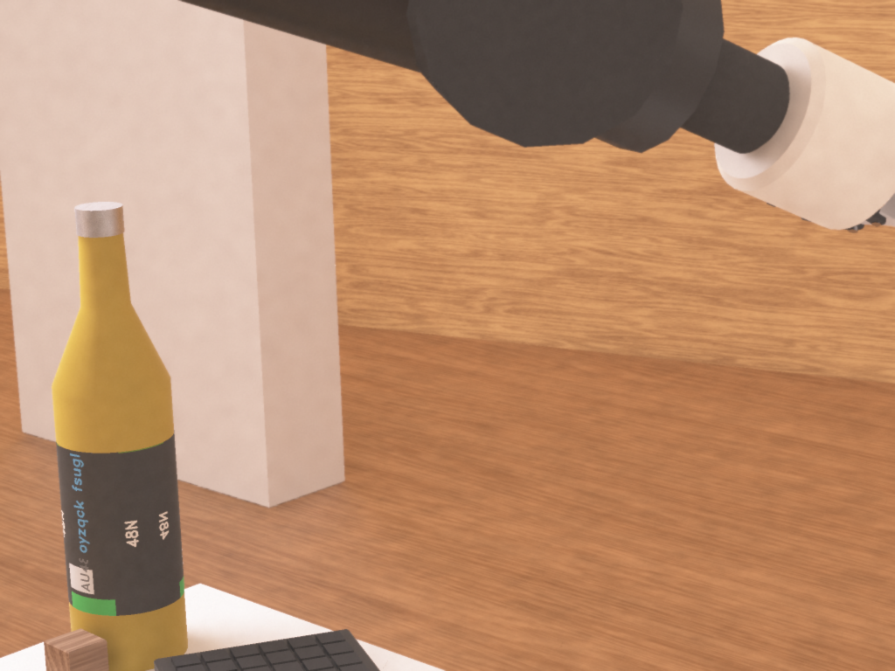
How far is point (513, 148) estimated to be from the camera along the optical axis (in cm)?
443.6

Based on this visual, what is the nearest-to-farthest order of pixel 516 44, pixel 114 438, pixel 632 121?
pixel 516 44
pixel 632 121
pixel 114 438

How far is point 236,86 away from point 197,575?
802 millimetres

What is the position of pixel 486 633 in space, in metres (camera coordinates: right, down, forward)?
(0.056, 0.433, 2.944)

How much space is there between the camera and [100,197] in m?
3.652

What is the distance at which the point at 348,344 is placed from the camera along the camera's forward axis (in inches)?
180.23

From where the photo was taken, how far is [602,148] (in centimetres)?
433.4

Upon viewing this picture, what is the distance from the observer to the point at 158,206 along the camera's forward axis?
3.542m

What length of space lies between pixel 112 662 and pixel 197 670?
0.252 feet

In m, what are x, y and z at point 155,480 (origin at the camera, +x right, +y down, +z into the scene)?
(-0.187, 0.093, 1.298)

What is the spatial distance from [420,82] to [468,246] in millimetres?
380

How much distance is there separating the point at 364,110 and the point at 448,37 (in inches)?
152.36

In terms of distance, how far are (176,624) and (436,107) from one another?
3250 mm

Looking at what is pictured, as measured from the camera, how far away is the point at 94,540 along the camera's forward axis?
129.6 centimetres

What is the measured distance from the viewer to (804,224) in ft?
13.642

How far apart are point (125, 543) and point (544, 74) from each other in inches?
24.97

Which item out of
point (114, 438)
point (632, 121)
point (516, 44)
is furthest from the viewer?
point (114, 438)

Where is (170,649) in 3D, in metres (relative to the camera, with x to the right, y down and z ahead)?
(-0.181, 0.206, 1.329)

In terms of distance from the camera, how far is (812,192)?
0.856 m

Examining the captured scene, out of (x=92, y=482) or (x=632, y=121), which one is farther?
(x=92, y=482)

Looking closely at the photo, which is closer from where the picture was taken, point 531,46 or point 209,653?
point 531,46

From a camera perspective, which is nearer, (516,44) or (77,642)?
(516,44)

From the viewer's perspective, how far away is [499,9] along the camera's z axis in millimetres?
749
